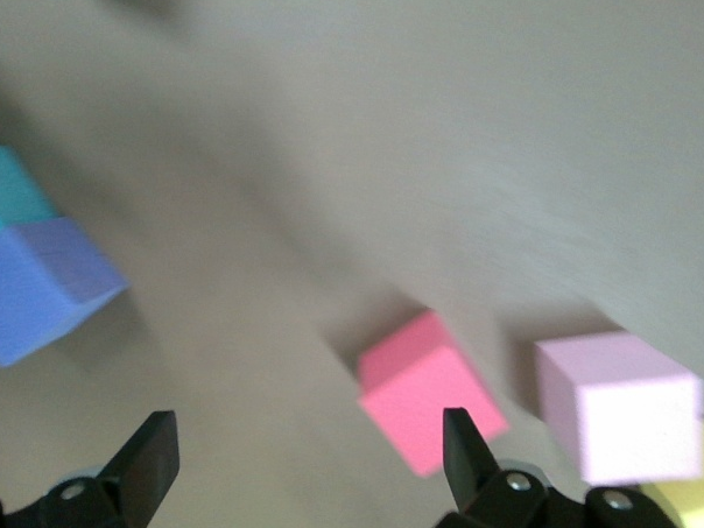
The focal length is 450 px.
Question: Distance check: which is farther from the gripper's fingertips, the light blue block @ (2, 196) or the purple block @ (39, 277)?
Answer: The light blue block.

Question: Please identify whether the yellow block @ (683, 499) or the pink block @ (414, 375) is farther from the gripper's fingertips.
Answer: The yellow block.

